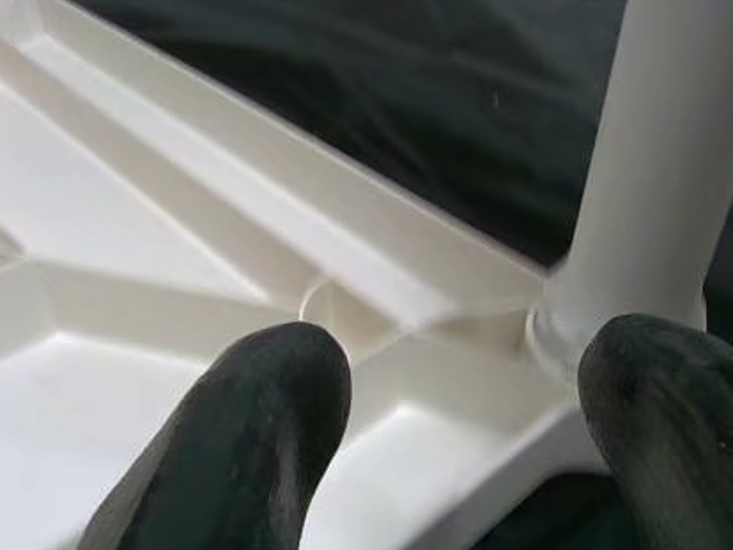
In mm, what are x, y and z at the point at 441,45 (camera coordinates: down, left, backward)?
(-145, -48, -461)

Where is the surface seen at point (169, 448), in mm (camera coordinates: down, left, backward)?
(16, 18, -67)

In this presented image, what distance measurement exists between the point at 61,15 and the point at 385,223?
0.253 metres

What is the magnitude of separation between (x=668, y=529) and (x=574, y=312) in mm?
125

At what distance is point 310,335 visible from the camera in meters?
0.096

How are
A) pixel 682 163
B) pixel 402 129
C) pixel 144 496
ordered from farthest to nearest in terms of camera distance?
pixel 402 129, pixel 682 163, pixel 144 496

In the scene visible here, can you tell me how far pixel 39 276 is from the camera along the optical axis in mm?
229

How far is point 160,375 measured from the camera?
0.222 meters

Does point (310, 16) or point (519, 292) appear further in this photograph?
point (310, 16)

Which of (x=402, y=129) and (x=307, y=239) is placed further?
(x=402, y=129)

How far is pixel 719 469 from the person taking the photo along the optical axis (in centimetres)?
6.4

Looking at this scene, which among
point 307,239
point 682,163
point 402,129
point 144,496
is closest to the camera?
point 144,496

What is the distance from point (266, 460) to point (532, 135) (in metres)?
0.328

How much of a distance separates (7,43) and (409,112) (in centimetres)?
21.1

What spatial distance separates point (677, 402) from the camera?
0.240ft

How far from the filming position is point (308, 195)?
0.287 metres

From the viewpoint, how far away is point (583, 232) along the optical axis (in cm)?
19.0

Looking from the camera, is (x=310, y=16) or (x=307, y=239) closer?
(x=307, y=239)

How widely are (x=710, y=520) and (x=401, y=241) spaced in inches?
7.72

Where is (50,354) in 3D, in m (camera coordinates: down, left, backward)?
(0.025, 0.098, -0.228)

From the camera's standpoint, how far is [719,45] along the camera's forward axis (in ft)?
0.493

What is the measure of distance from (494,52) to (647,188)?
30.8 centimetres

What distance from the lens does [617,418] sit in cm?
8.9
